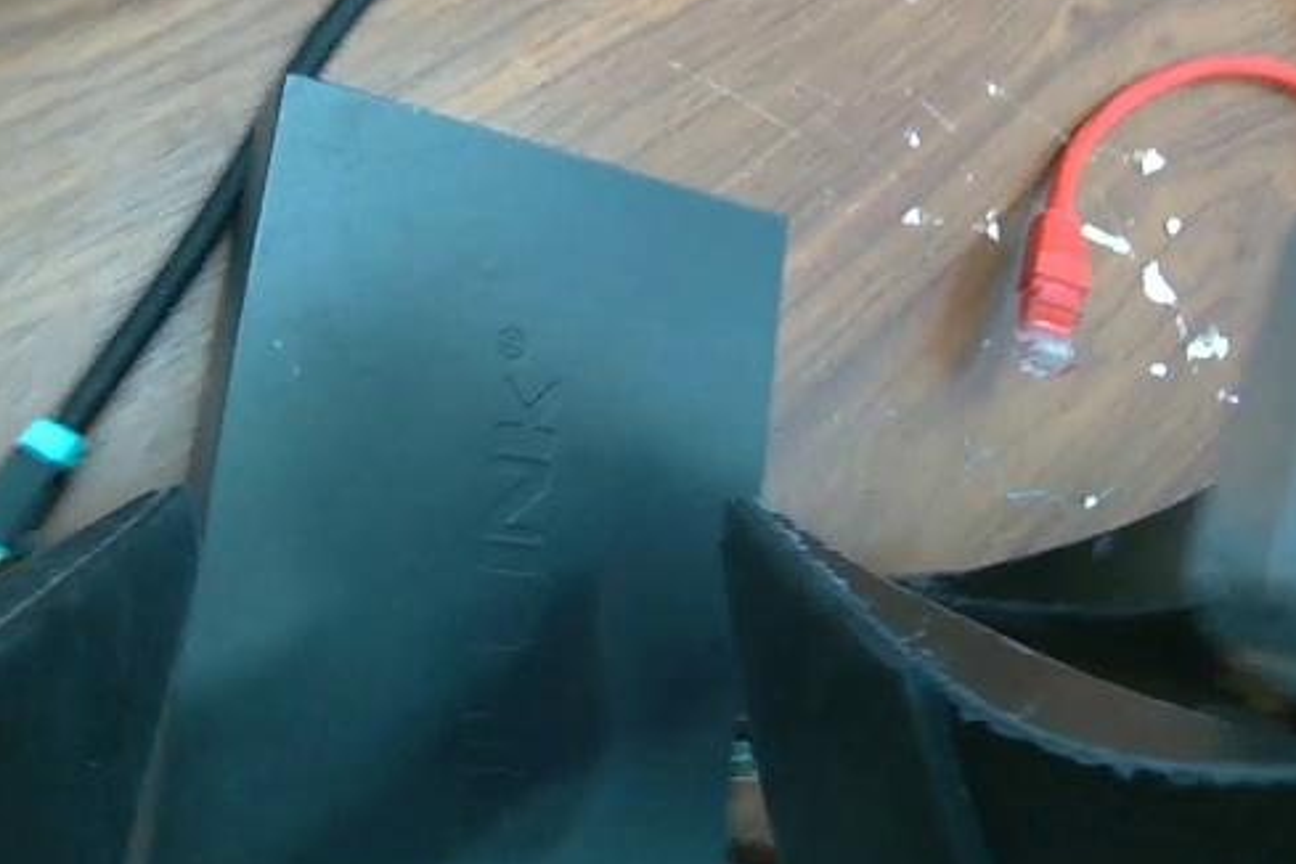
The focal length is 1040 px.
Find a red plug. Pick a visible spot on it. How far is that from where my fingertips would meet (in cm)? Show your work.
Where the fingertips would meet: at (458, 518), depth ≈ 14.8 cm
Red plug: at (1056, 261), depth ≈ 23.9 cm
Ahead = object depth − fingertip depth = 23.9 − 14.8 = 9.1 cm
Right of the fingertips ≈ 13.4 cm
Down from the fingertips ≈ -4.5 cm
Straight-line distance = √(ahead² + right² + down²) = √(9.1² + 13.4² + (-4.5)²) = 16.8 cm
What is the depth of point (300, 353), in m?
0.162
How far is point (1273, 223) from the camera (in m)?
0.300
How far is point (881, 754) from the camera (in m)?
0.089
